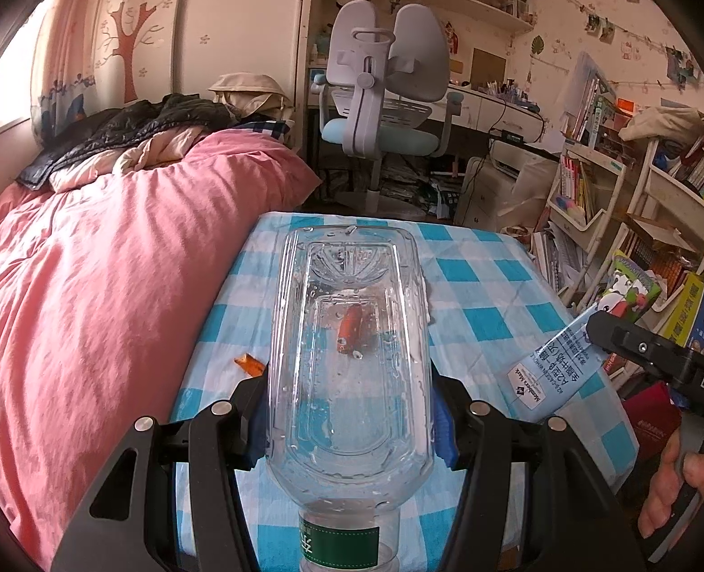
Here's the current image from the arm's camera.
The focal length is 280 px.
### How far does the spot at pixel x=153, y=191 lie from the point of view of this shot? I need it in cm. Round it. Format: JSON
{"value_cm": 39}

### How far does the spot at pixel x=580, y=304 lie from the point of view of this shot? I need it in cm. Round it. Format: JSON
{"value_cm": 70}

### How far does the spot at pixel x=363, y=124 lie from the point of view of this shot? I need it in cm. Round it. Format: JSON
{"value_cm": 65}

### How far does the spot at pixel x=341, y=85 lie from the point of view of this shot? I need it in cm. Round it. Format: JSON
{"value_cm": 68}

